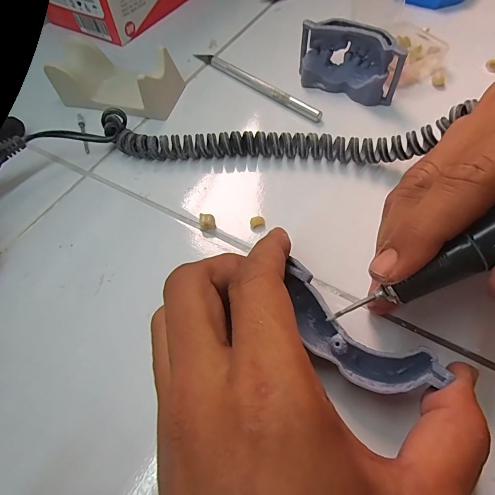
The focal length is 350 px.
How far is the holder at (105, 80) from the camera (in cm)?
27.1
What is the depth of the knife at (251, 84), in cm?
28.3
